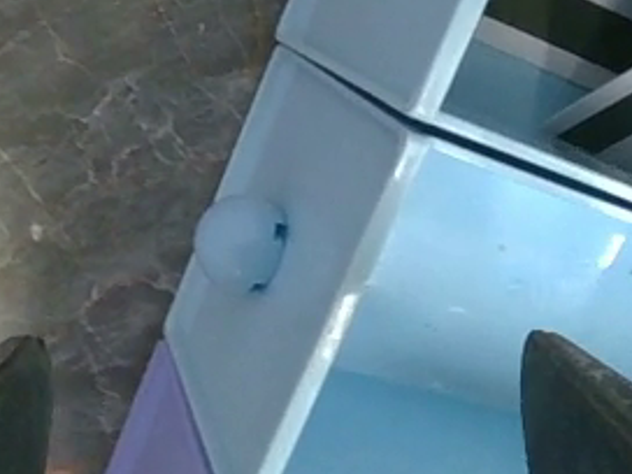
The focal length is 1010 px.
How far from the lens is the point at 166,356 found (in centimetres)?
22.5

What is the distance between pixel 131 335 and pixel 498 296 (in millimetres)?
94

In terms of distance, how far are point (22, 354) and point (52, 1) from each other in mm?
99

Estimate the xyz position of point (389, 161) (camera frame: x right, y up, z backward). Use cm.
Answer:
(1.1, 1.2, -15.6)

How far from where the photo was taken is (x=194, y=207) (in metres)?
0.23

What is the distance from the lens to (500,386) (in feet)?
0.89

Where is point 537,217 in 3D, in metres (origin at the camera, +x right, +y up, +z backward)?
(0.056, 0.005, -0.255)

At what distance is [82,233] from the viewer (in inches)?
8.90

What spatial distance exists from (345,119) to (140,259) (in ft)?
0.25

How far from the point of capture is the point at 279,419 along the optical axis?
0.552 feet

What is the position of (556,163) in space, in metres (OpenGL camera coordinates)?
(0.039, 0.012, -0.166)

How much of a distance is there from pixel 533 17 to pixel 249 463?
127mm

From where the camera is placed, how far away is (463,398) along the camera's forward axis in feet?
0.88

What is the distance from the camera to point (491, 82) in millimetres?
236

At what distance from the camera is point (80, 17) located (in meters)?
0.21

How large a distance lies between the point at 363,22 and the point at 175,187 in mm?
72

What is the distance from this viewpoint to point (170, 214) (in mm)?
230
